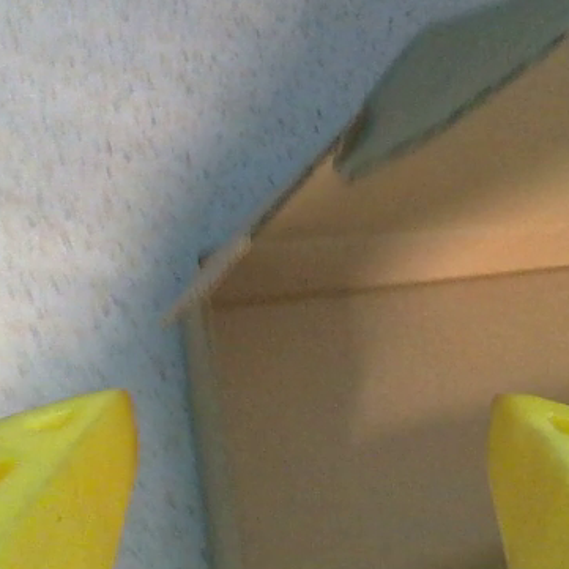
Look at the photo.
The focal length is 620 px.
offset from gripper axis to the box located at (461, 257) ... 8.3 centimeters to the right, 10.8 centimeters down
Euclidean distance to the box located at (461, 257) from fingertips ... 25.9 centimeters
